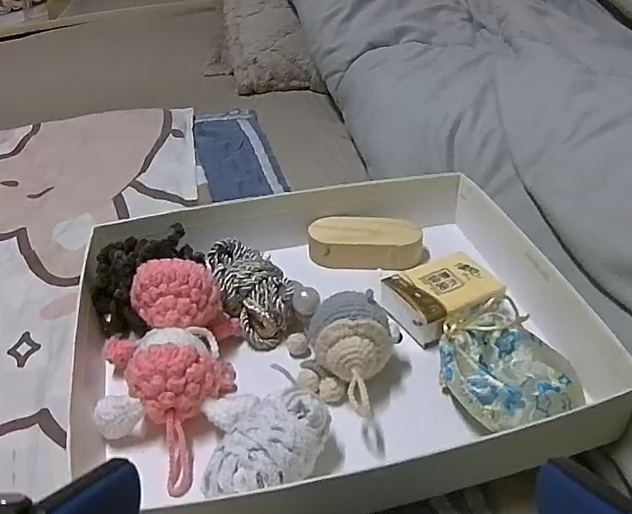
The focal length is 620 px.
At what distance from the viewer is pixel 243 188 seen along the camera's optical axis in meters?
0.61

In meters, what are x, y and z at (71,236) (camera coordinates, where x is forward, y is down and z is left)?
(0.537, -0.022, 0.225)

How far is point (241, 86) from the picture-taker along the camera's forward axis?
88.6 cm

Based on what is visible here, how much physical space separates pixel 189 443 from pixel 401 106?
42.1cm

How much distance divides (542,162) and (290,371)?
0.841 feet

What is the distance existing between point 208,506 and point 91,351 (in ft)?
0.54

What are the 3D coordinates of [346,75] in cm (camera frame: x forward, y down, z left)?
(73.9, -22.6, -3.6)

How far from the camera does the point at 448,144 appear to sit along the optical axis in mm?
558

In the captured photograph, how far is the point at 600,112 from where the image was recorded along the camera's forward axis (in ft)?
1.49

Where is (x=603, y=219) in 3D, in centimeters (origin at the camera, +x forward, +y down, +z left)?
(38.4, -2.8, -19.3)

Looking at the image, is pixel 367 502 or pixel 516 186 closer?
pixel 367 502

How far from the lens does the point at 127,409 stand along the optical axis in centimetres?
33.8

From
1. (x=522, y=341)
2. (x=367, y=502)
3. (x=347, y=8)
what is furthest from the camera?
(x=347, y=8)

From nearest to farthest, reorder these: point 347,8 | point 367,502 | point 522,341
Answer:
1. point 367,502
2. point 522,341
3. point 347,8

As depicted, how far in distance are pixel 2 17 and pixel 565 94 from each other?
1190 mm

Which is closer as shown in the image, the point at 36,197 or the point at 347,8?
the point at 36,197

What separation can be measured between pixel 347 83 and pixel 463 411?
0.48m

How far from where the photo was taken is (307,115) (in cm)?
82.4

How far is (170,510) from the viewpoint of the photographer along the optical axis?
10.22 inches

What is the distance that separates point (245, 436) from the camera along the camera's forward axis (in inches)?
11.81

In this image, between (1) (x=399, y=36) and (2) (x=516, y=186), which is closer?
(2) (x=516, y=186)

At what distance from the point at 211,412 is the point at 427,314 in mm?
156

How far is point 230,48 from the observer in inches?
38.12
